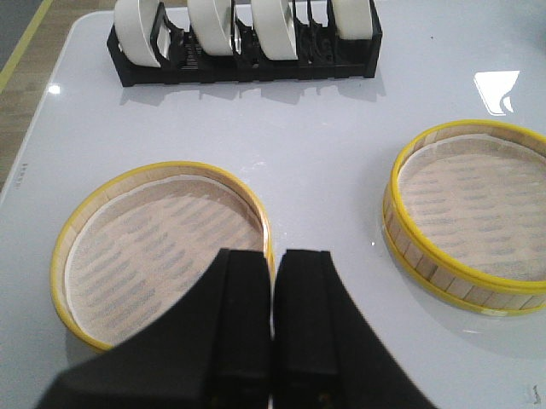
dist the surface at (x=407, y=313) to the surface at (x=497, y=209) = 6.2 inches
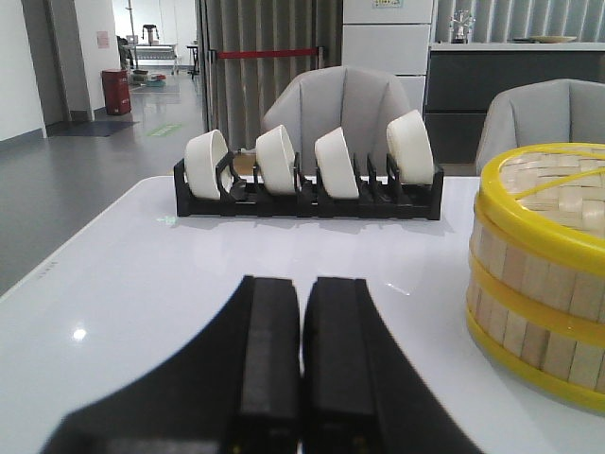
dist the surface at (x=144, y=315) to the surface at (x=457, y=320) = 12.3 inches
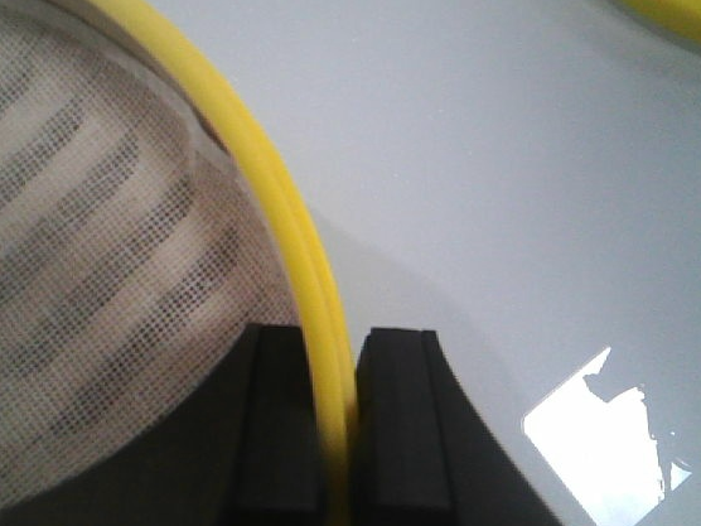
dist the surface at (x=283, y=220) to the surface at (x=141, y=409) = 3.2 inches
